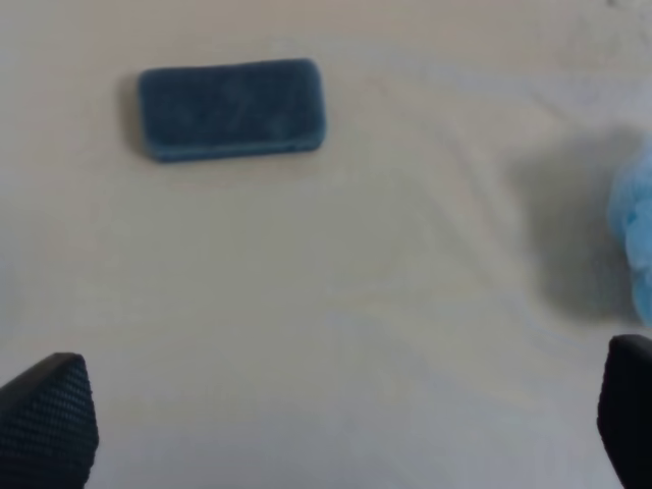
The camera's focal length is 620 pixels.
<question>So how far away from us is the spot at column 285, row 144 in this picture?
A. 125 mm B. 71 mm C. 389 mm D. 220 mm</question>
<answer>C</answer>
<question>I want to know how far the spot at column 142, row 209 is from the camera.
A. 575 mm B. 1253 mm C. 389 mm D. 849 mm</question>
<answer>C</answer>
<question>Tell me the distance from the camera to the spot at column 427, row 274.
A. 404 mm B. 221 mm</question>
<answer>A</answer>
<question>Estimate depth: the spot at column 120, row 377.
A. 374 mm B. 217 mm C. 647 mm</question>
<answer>A</answer>
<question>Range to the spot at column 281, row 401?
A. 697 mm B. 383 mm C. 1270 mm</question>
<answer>B</answer>
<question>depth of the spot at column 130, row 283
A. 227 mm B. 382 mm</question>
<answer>B</answer>
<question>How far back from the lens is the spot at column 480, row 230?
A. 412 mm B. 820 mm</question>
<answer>A</answer>
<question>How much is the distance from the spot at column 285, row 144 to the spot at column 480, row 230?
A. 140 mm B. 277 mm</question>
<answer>A</answer>
